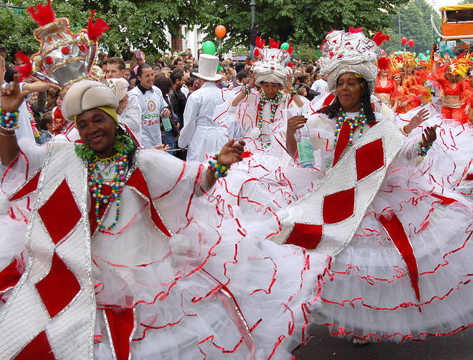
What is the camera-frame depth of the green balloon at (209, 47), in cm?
884.4
